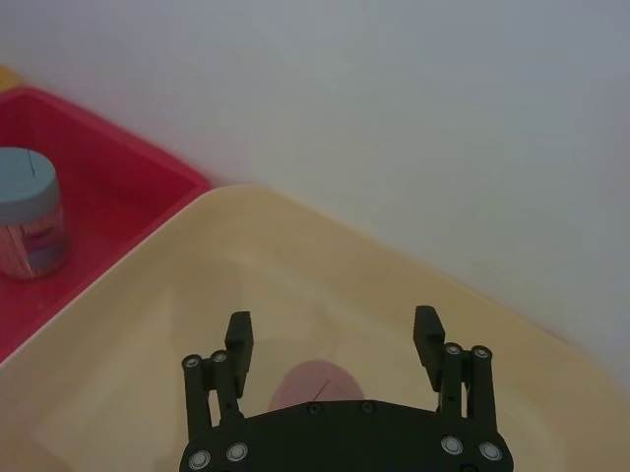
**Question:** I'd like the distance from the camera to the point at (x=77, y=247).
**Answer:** The point at (x=77, y=247) is at a depth of 29 cm.

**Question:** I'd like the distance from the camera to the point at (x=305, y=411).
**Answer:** The point at (x=305, y=411) is at a depth of 11 cm.

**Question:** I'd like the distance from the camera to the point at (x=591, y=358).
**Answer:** The point at (x=591, y=358) is at a depth of 29 cm.

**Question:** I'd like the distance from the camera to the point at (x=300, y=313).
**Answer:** The point at (x=300, y=313) is at a depth of 31 cm.

